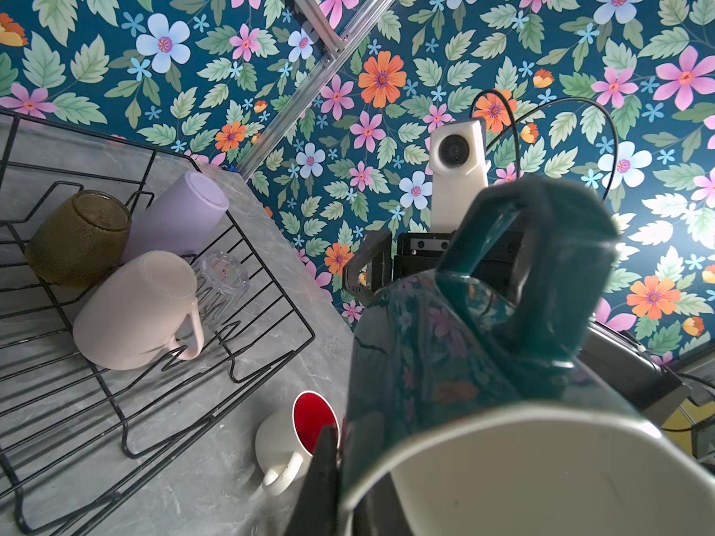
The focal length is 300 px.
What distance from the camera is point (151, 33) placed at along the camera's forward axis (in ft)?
1.54

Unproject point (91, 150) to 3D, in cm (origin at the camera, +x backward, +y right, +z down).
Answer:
(-47.4, -42.9, -17.7)

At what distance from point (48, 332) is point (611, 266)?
0.43 meters

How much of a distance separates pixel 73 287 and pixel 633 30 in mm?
997

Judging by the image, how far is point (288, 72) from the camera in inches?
28.47

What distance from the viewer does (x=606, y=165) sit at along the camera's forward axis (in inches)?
25.24

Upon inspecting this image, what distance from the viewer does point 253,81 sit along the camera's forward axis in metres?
0.67

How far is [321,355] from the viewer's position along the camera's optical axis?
2.051ft

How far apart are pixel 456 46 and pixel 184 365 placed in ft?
2.66

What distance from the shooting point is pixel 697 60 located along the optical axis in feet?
1.90

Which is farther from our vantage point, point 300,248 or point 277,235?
point 300,248

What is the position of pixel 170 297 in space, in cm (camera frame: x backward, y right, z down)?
(-27.1, -17.1, 2.6)

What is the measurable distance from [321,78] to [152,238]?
615mm

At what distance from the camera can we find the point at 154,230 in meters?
0.36

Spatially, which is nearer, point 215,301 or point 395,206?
point 215,301

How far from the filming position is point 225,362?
16.99 inches

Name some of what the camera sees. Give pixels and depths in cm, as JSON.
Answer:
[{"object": "pale pink mug", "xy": [138, 308], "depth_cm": 26.5}]

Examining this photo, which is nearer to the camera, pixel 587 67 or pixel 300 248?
pixel 587 67
